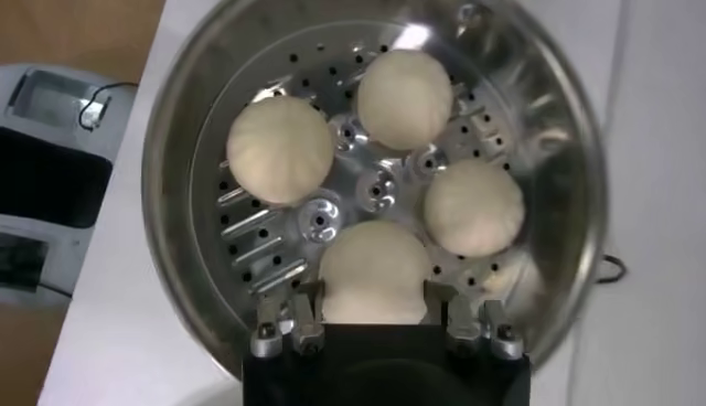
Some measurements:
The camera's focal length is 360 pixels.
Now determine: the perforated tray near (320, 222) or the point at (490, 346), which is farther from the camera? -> The perforated tray near (320, 222)
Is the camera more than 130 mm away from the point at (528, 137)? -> Yes
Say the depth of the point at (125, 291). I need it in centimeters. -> 38.9 cm
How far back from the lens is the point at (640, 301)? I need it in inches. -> 18.2 in
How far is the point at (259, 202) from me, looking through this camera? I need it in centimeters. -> 28.5 cm
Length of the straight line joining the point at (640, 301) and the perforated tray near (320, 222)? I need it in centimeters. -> 44.5 cm
